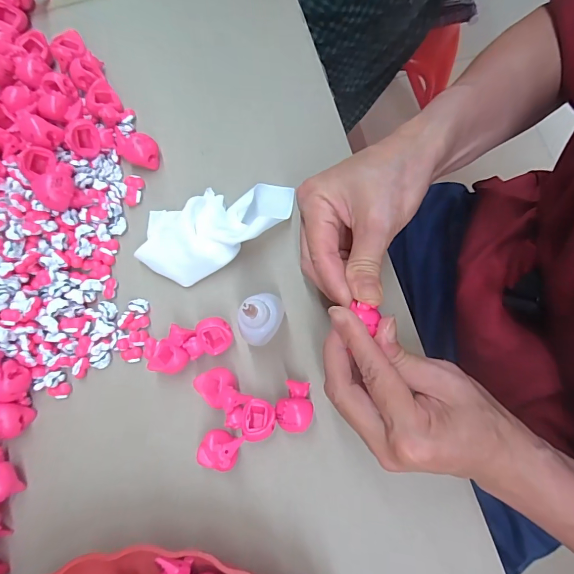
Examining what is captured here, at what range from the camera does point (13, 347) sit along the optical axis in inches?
10.19

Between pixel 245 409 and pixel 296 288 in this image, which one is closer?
pixel 245 409

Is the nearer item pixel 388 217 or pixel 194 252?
pixel 388 217

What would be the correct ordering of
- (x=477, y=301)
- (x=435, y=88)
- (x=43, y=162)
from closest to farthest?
1. (x=43, y=162)
2. (x=477, y=301)
3. (x=435, y=88)

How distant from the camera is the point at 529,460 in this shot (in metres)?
0.210

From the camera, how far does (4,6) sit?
314 millimetres

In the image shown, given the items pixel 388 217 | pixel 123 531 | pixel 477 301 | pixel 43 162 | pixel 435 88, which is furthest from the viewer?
pixel 435 88

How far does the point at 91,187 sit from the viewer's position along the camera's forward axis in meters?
0.295

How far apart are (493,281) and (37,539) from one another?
0.399 m

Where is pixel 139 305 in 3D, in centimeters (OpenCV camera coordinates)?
(-10.6, 1.3, 27.5)

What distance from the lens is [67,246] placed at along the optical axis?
281 millimetres

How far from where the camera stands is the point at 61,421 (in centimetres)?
26.9

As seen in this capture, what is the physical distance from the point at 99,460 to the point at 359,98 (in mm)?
687

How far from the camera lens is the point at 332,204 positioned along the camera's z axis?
22.6cm

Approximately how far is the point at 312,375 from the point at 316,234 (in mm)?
100

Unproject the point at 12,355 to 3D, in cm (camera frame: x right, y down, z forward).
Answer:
(-18.5, 4.6, 25.8)

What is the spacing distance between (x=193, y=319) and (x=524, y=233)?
0.969 feet

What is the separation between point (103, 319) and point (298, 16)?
11.50 inches

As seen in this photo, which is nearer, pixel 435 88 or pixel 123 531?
pixel 123 531

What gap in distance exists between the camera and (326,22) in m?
0.502

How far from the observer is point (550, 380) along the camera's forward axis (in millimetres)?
305

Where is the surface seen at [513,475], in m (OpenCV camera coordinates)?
(0.127, 0.105, 0.214)

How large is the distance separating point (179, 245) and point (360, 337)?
14.1 centimetres
